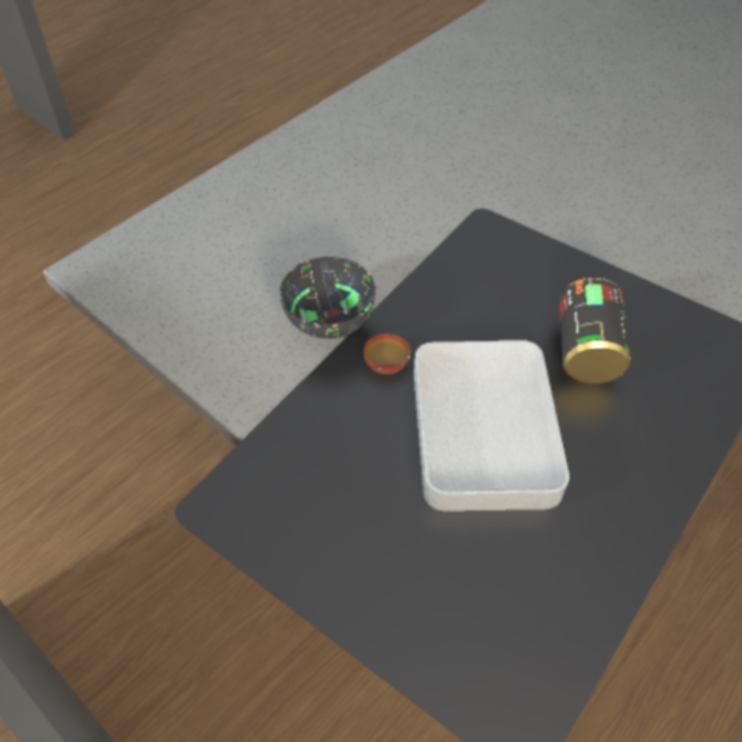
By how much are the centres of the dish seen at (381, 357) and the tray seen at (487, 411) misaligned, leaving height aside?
15.1 cm
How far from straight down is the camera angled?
39 deg
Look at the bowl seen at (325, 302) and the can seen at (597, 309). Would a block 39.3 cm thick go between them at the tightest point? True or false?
false
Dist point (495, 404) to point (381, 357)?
15.0 cm
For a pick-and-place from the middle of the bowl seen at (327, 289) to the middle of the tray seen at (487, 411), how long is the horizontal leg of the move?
24.8 cm
